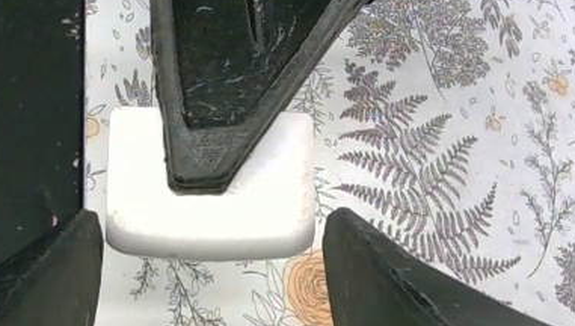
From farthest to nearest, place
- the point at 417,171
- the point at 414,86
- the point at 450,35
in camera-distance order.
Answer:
the point at 450,35 > the point at 414,86 > the point at 417,171

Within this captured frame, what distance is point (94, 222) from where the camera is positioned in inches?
5.44

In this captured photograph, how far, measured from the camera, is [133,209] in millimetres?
145

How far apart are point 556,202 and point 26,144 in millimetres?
297

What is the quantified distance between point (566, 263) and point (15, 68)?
0.314m

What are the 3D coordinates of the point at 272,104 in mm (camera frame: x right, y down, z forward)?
(-4, -13, 147)

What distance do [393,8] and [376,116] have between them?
0.271 feet

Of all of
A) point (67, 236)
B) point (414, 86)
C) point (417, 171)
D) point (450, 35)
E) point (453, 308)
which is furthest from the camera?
point (450, 35)

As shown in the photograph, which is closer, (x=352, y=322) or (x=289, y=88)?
(x=352, y=322)

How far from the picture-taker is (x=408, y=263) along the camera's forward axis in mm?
110

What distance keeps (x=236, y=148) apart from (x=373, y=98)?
9.70 inches

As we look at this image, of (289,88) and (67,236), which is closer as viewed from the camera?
(67,236)

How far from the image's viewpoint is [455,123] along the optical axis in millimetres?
394

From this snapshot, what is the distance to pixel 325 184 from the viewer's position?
345 mm

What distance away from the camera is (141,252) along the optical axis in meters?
0.147

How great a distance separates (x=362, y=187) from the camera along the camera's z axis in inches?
13.88

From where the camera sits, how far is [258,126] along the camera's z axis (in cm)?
14.6

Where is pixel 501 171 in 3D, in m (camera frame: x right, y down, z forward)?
(0.122, 0.004, 0.392)

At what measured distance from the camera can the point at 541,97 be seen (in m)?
0.428

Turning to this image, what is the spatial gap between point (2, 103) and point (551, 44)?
35.0 cm

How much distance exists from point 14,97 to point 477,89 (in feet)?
0.888

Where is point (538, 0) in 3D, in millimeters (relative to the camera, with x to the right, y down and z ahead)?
(171, -112, 466)

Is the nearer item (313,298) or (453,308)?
(453,308)
